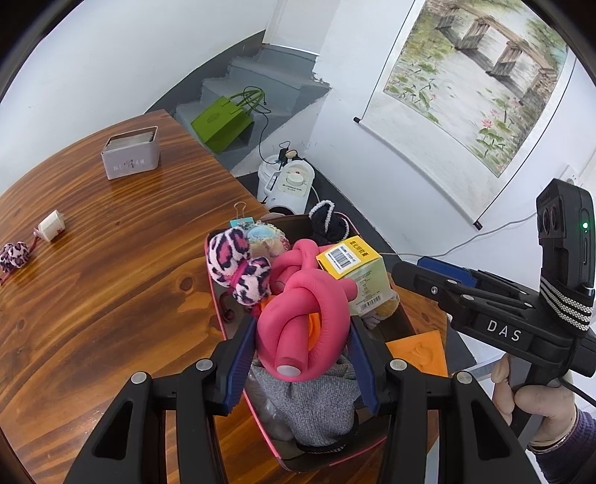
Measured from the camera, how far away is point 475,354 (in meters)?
0.921

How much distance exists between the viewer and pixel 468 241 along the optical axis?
2.658 ft

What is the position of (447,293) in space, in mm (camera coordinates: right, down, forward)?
(88, 19, 118)

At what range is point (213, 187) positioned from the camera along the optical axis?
343 millimetres

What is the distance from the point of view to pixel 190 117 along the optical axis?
1.219m

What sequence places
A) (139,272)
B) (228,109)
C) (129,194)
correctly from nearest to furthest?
(139,272) → (129,194) → (228,109)

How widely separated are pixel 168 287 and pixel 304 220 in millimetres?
180

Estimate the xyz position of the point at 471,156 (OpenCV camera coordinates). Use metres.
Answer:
(0.672, -0.419, 0.654)

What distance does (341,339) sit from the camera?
10.7cm

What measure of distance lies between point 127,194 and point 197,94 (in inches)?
67.02

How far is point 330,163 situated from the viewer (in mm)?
1281

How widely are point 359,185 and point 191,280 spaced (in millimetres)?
1136

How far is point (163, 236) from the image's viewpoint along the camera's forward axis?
0.881 feet

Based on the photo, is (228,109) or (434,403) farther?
(228,109)

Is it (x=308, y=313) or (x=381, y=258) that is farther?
(x=381, y=258)

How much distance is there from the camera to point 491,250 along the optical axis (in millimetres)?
728

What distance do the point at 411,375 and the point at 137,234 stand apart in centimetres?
33.7
